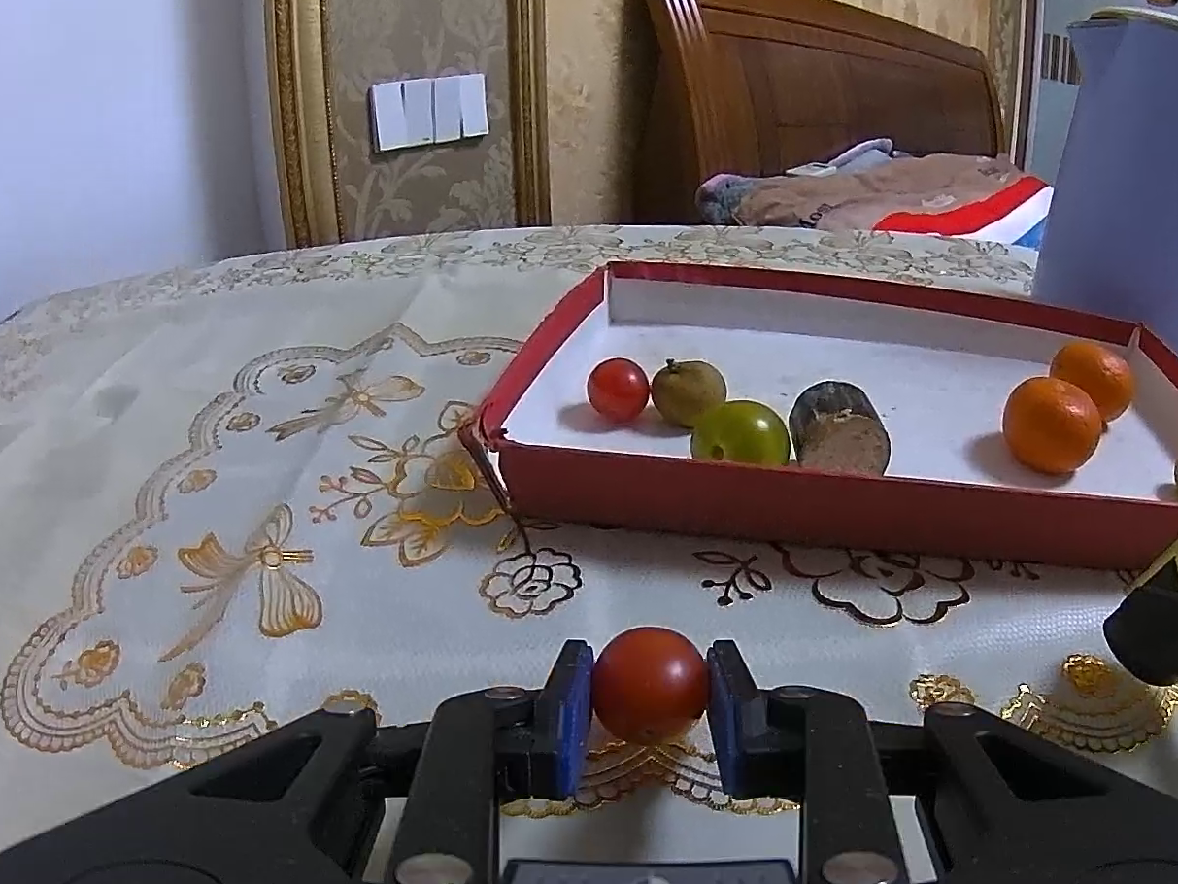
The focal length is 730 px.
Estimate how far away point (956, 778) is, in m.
0.08
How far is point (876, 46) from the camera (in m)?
1.53
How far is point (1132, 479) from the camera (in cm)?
27.6
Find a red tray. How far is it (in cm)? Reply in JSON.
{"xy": [899, 509], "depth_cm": 22.2}
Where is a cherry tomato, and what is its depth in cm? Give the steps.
Location: (652, 681)
Opposite edges: (646, 747), (654, 627)
Size in pixels = sqrt((654 - 646)**2 + (747 - 627)**2) = 120 px
Physical size ~ 2.4 cm
Distance from the camera = focal length * physical size / size in pixels = 730 * 2.4 / 120 = 14.6 cm
